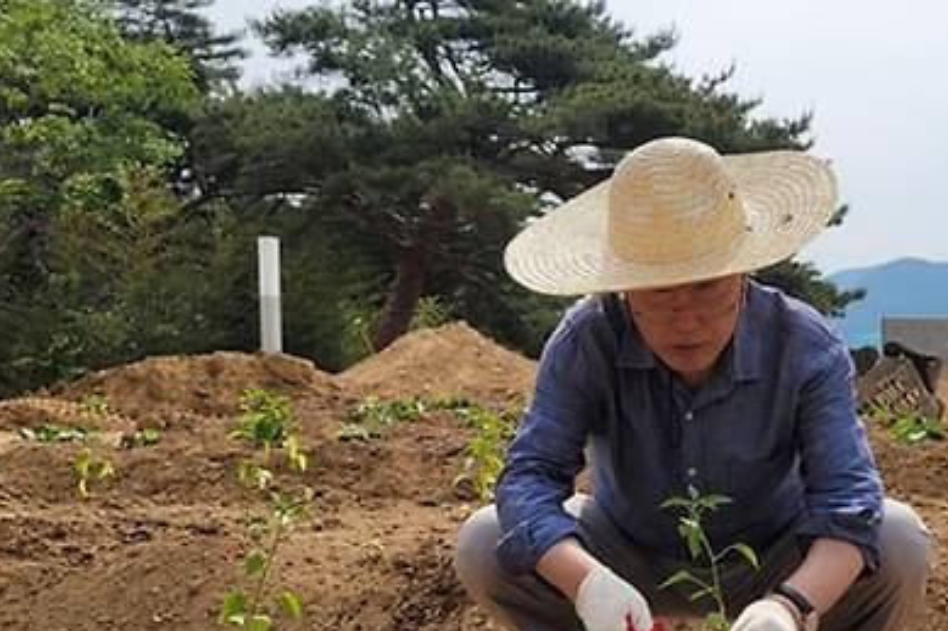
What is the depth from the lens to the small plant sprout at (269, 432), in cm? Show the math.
Opposite edges: (263, 389), (263, 487)
True span parallel to the image plane ≈ 36.4 cm
Span in pixels = 487 - 389 = 98 px
Focal length ≈ 1480 px
Distance from the camera = focal length * true span / span in pixels = 1480 * 36.4 / 98 = 549.7 cm
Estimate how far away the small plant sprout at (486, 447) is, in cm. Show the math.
Opposite edges: (491, 406), (478, 500)
True span parallel to the image plane ≈ 34.8 cm
Span in pixels = sqrt((491 - 478)^2 + (500 - 406)^2) = 95 px
Distance from the camera = focal length * true span / span in pixels = 1480 * 34.8 / 95 = 542.1 cm
